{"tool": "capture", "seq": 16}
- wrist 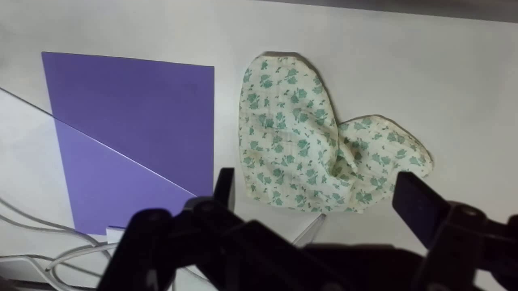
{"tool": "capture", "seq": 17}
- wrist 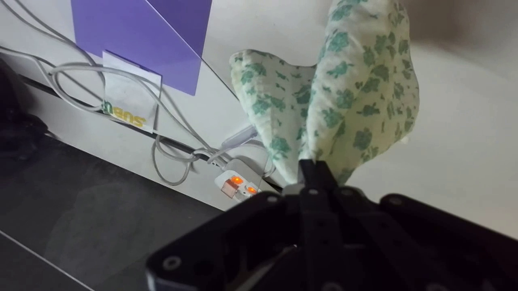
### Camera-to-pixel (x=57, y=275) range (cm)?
61.7 cm.

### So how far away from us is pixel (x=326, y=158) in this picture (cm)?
16.9 cm.

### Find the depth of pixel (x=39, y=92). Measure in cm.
71.7 cm.

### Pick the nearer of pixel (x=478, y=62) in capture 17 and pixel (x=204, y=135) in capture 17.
Pixel (x=478, y=62) in capture 17.

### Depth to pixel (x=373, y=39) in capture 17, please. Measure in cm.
18.0 cm.

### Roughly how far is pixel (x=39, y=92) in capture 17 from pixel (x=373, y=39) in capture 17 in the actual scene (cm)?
81.0 cm.

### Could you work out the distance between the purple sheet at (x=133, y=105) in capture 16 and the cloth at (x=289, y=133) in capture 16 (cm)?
24.6 cm.

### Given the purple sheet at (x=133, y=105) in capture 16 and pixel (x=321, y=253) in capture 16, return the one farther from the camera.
The purple sheet at (x=133, y=105) in capture 16.

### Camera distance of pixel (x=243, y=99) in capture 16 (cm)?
44.9 cm.

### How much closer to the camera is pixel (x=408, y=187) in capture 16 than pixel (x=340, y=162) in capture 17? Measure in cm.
2.8 cm.

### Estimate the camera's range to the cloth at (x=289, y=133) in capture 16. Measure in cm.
45.7 cm.

